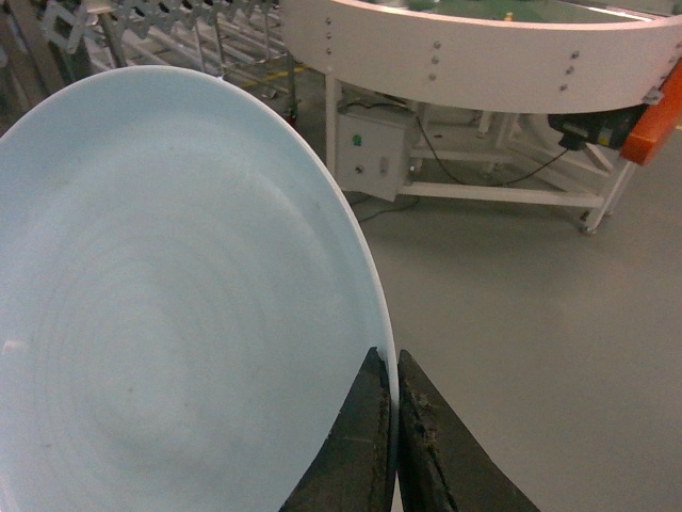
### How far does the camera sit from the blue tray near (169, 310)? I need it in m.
I'd estimate 0.13 metres.

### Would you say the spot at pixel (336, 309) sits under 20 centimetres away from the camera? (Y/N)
Y

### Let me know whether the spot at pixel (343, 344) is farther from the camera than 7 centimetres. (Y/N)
Y

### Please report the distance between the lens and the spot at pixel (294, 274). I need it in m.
Looks like 0.12 metres.

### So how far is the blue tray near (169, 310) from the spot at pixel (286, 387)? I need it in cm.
About 5 centimetres.

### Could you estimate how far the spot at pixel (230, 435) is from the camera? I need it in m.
Maybe 0.12 metres.

